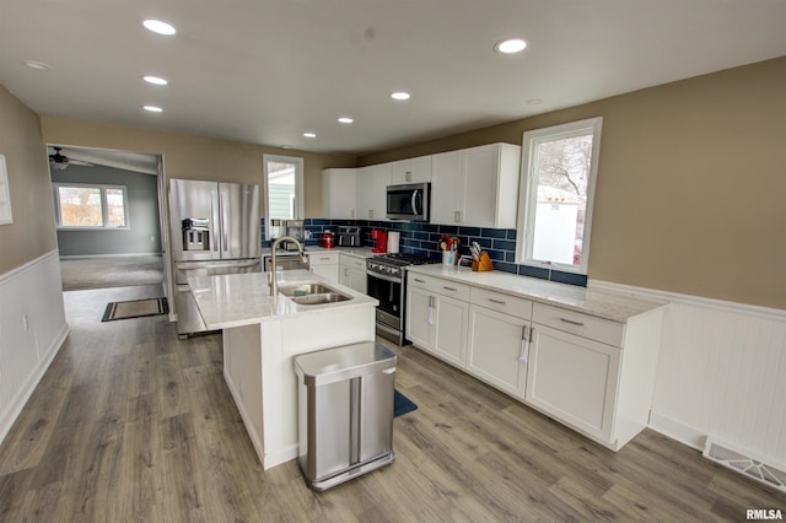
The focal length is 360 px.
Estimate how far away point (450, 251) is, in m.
3.941
